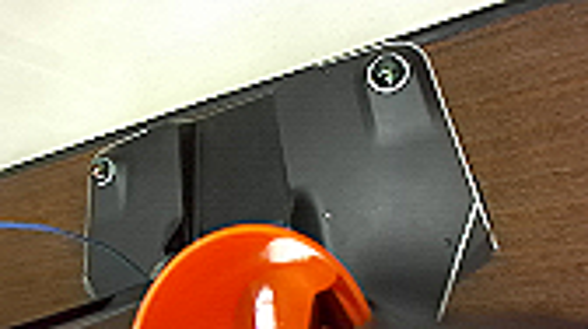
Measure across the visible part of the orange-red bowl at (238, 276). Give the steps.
Actual size ≈ 7.2 cm
Opposite edges: (159, 276), (348, 276)
Apparent size = 348 − 159 = 189 px
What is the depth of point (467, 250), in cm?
36.8
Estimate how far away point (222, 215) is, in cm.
52.8
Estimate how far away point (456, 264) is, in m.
0.356
